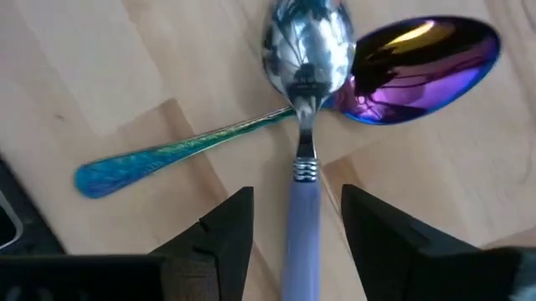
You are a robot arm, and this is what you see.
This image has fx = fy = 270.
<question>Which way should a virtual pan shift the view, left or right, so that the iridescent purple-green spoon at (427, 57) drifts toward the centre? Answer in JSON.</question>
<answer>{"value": "right"}</answer>
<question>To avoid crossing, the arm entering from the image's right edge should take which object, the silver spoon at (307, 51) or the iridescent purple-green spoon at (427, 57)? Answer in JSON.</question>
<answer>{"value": "the iridescent purple-green spoon"}</answer>
